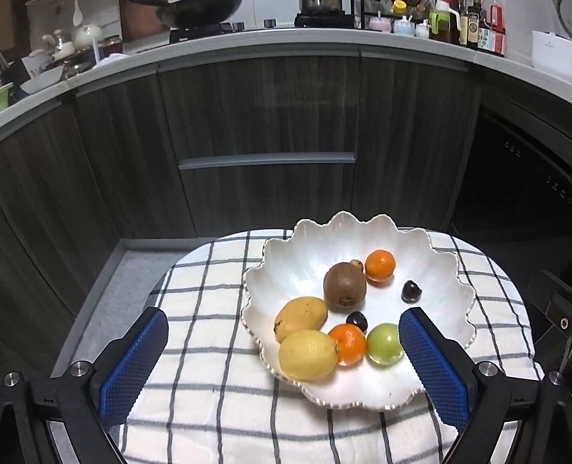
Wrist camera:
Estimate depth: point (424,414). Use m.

about 0.246 meters

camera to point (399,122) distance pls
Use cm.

about 77.9 centimeters

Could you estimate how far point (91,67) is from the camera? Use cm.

about 91.6 centimeters

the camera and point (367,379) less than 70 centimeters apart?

yes

